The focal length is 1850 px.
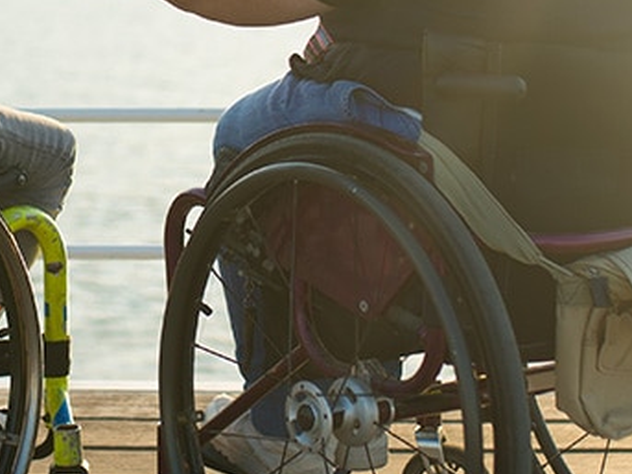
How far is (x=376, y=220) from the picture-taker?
151 centimetres

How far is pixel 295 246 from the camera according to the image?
1.57 metres

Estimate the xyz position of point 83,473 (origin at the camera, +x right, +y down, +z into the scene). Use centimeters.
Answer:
(-23, 24, 185)

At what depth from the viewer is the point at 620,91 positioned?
154 cm

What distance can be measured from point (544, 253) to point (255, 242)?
252 millimetres

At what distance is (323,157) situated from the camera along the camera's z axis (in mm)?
1493

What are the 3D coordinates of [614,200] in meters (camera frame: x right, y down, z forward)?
(0.25, -0.03, 1.57)

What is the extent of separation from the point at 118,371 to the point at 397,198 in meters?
7.18

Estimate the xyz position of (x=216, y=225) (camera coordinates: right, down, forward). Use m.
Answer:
(-0.09, -0.01, 1.59)

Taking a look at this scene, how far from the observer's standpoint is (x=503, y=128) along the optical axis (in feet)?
5.07

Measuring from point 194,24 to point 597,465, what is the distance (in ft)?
61.4

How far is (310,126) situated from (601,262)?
0.26 meters

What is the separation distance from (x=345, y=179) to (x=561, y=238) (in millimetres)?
213

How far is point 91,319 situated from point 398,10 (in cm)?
815

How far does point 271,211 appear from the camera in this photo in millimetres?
1606

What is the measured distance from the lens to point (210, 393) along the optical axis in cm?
250

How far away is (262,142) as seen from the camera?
1552 millimetres

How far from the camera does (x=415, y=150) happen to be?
147 cm
